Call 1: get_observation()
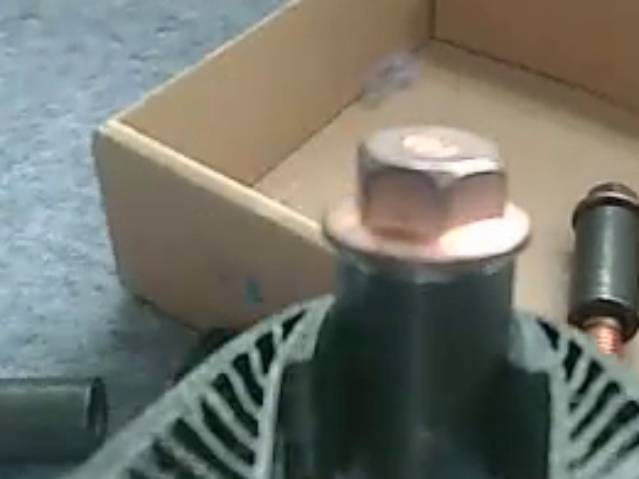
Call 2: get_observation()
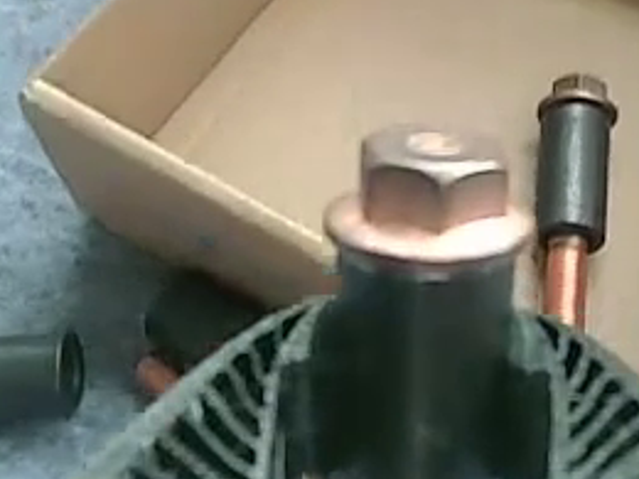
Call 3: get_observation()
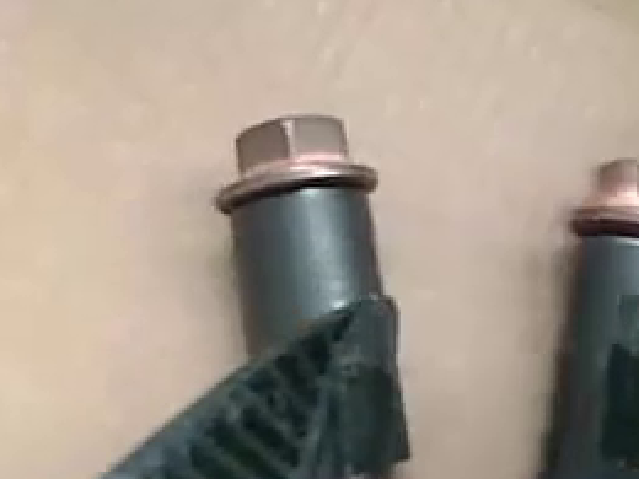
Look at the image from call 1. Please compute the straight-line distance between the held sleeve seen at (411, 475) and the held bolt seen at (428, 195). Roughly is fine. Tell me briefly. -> Just about 3 cm.
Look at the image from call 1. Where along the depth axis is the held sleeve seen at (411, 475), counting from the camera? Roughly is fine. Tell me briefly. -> 11 cm from the camera.
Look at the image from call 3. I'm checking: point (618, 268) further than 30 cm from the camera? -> no
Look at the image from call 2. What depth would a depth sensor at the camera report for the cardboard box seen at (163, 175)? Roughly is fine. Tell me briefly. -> Looks like 23 cm.
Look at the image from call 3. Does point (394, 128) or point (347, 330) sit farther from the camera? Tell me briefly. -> Point (394, 128) is deeper.
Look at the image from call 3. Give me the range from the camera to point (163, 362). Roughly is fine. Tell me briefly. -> I'd estimate 15 cm.
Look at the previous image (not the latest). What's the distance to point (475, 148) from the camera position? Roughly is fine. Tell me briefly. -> That's 11 cm.
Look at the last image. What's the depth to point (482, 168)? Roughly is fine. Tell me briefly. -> 16 cm.
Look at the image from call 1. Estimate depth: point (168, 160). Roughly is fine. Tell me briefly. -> About 25 cm from the camera.
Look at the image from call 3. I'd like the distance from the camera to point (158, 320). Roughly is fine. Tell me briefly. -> Around 15 cm.
